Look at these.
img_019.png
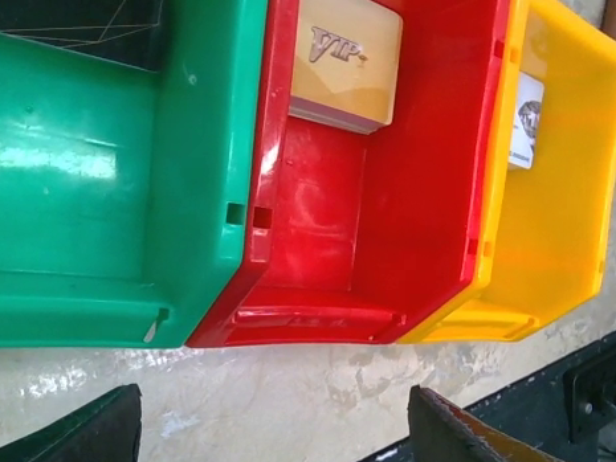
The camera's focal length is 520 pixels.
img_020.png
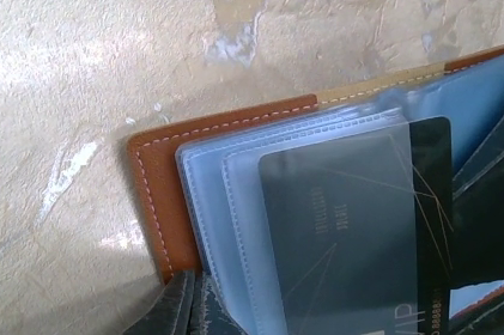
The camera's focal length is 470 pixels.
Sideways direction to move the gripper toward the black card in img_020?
right
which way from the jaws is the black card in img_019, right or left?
left
